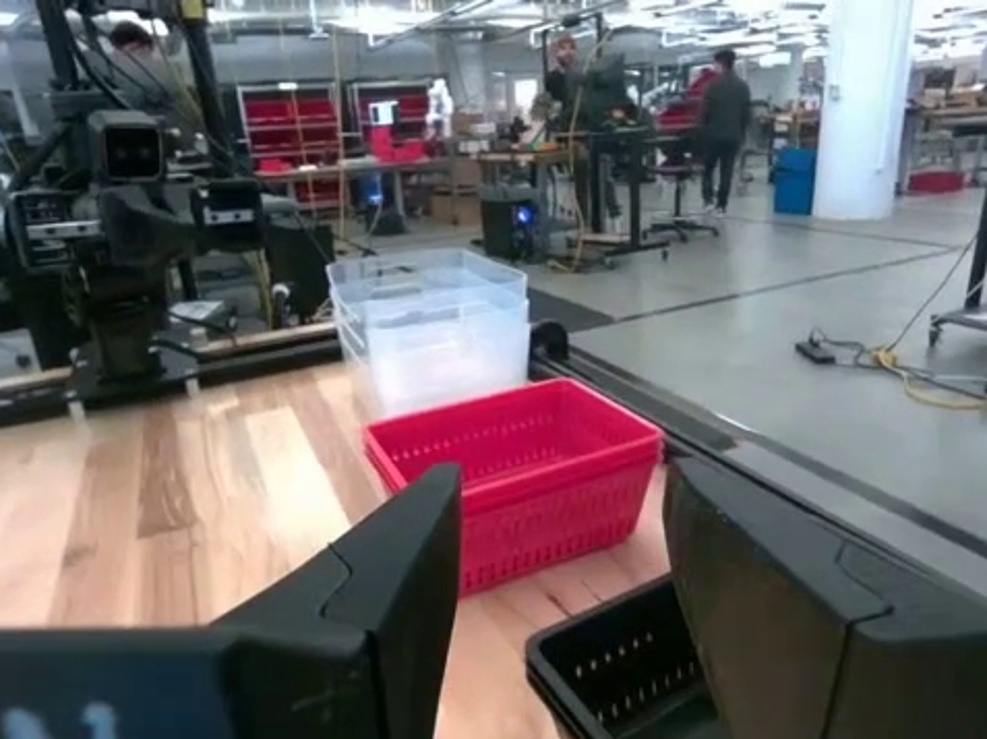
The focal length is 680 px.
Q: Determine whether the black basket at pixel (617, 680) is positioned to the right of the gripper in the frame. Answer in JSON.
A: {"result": true}
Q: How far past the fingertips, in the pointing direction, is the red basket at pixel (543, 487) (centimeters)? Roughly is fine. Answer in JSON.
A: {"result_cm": 22}
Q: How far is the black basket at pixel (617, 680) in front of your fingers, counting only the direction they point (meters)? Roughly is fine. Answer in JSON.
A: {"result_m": 0.11}
